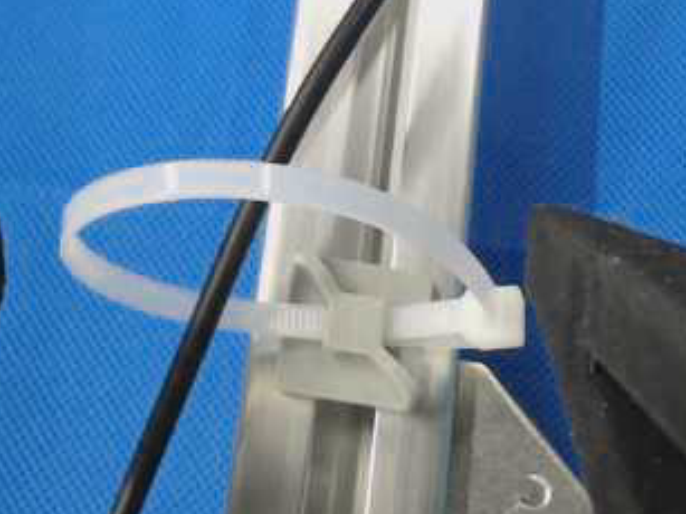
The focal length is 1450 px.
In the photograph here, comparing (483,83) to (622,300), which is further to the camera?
(483,83)

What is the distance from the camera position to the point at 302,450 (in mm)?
199

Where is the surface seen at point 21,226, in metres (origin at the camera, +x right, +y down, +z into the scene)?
(-0.053, -0.005, 0.239)

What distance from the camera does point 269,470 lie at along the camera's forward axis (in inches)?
7.79

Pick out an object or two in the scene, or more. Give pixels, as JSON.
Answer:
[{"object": "wire", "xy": [367, 7]}]

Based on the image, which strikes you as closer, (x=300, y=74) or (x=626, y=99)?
(x=300, y=74)

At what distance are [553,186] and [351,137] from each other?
1.71 inches

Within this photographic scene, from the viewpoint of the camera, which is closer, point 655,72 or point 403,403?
point 403,403

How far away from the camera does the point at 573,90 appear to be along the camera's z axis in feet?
0.816

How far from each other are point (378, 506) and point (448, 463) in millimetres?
12

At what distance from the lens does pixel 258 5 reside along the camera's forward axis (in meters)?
0.253

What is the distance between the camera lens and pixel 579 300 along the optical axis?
142mm

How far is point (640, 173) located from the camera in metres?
0.243

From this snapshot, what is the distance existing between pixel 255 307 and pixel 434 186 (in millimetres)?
34

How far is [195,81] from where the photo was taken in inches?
9.77

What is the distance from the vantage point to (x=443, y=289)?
0.205 m

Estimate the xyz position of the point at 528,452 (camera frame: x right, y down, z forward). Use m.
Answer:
(0.025, 0.027, 0.203)
